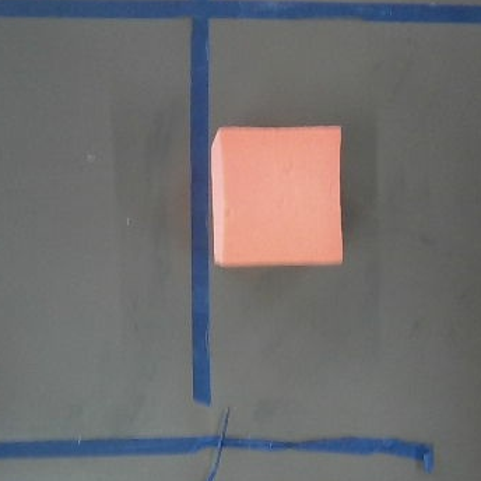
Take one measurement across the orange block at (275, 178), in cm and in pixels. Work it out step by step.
True size: about 6.3 cm
Endpoints: (275, 128), (277, 265)
Apparent size = sqrt((277 - 275)^2 + (265 - 128)^2) = 137 px
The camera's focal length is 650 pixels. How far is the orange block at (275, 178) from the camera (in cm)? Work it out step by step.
Distance = focal length * true size / apparent size = 650 * 6.3 / 137 = 29.9 cm
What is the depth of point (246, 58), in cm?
35.3
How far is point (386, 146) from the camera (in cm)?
36.2
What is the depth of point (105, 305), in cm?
36.1
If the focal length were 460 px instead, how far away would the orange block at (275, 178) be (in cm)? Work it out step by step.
Distance = focal length * true size / apparent size = 460 * 6.3 / 137 = 21.2 cm
